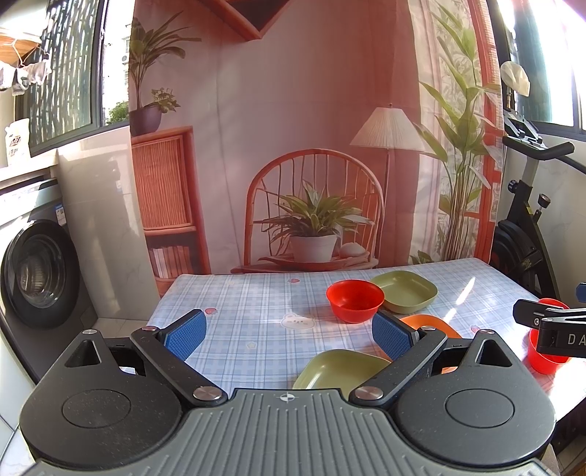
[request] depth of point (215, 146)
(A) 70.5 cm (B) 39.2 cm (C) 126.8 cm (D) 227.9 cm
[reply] A
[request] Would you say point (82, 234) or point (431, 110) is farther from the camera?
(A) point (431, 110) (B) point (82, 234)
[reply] B
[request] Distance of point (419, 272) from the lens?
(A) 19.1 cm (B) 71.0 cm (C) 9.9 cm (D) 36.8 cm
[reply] B
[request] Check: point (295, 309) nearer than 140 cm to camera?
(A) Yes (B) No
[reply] A
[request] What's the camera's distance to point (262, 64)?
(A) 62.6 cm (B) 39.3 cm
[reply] A
